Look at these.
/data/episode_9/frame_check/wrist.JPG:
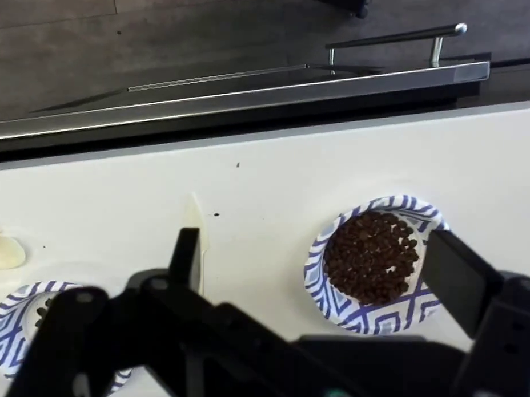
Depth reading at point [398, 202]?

0.393 meters

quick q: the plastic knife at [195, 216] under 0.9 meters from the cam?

Yes

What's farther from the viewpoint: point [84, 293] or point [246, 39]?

Point [246, 39]

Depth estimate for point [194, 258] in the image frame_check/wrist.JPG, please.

0.134 meters

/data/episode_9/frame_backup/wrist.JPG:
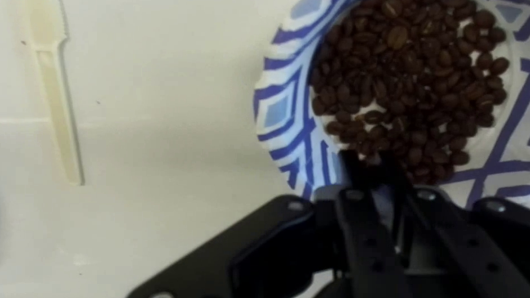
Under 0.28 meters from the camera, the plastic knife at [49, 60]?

Yes

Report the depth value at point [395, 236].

0.134 meters

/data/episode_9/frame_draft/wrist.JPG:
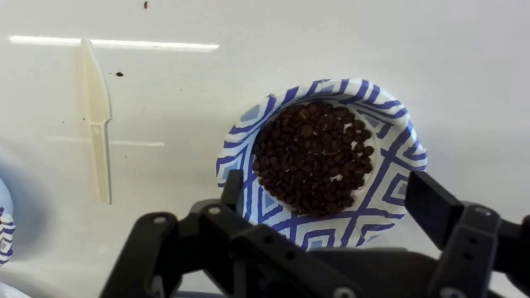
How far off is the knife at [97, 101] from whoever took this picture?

0.242 meters

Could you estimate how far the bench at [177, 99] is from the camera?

0.239 meters

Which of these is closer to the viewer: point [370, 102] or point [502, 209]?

Point [370, 102]

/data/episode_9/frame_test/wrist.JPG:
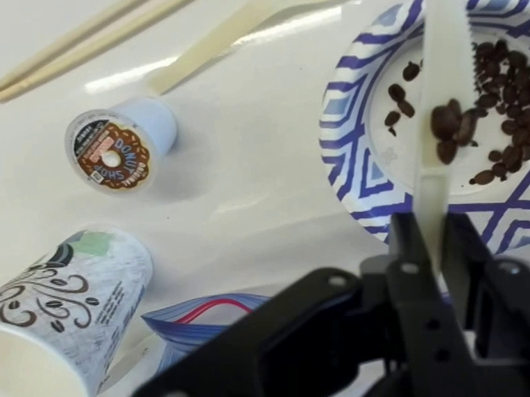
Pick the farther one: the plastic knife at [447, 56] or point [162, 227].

Point [162, 227]

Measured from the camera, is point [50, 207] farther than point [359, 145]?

Yes

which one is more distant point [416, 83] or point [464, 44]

Point [416, 83]

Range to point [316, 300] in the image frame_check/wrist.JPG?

0.417 meters

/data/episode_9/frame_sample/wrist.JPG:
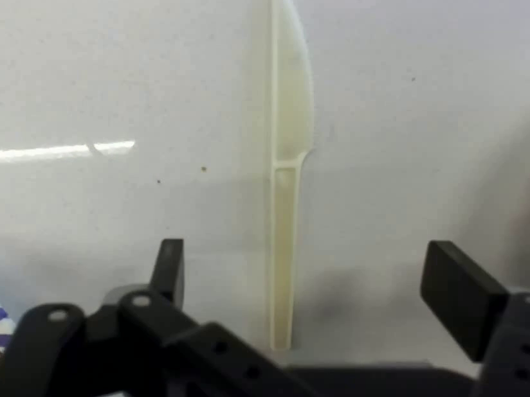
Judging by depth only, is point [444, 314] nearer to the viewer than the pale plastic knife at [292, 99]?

Yes

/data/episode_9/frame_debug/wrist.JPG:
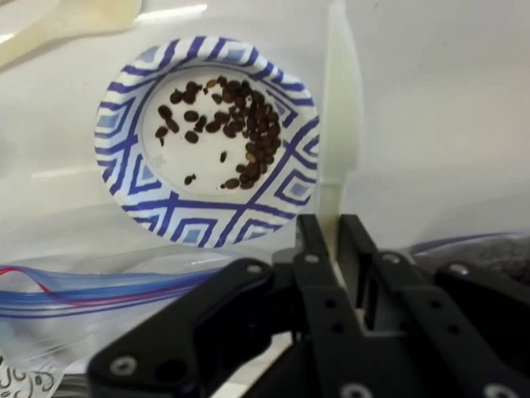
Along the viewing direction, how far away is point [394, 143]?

0.311 meters

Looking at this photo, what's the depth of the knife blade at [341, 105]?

0.149 meters

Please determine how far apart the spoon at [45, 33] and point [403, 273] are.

0.252 meters

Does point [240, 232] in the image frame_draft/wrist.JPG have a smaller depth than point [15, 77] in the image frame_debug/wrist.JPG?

Yes

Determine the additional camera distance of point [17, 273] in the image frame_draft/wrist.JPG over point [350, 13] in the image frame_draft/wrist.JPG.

0.130 meters

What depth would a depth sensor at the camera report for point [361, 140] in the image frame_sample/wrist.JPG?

0.192 meters

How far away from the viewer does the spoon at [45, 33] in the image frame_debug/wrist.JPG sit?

0.248 meters

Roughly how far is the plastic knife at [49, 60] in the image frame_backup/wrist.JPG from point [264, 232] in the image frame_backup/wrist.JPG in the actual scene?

0.167 meters

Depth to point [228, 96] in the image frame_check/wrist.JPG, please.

0.436 meters

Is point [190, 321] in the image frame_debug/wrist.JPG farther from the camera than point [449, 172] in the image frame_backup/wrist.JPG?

No

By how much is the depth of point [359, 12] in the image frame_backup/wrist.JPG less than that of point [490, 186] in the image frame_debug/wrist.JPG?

0.156 meters

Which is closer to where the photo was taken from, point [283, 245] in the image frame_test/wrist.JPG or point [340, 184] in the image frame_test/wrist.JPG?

Point [340, 184] in the image frame_test/wrist.JPG

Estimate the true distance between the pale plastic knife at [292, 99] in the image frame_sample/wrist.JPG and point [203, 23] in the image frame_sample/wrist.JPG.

0.043 meters

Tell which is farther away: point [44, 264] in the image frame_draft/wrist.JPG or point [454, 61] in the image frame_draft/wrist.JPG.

Point [44, 264] in the image frame_draft/wrist.JPG

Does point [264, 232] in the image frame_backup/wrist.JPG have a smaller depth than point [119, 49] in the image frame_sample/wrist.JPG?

Yes

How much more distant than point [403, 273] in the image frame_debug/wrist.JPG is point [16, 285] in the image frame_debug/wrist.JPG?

0.155 meters

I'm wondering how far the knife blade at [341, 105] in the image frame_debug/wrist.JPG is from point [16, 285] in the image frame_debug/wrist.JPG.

0.255 meters

